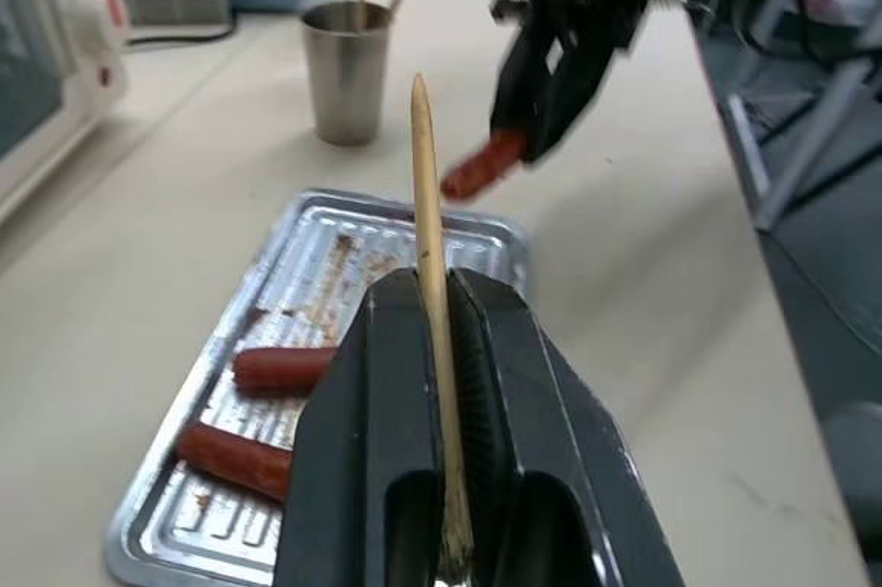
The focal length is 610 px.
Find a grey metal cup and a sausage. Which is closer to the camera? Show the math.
Grey metal cup: pixel (345, 57), depth ≈ 38.8 cm
Sausage: pixel (240, 460), depth ≈ 23.1 cm
Comparison: 23.1 < 38.8
Answer: sausage
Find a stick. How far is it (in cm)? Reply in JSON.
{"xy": [457, 540], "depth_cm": 6.8}
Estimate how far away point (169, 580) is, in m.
0.21
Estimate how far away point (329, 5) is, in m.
0.41
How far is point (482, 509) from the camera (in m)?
0.07
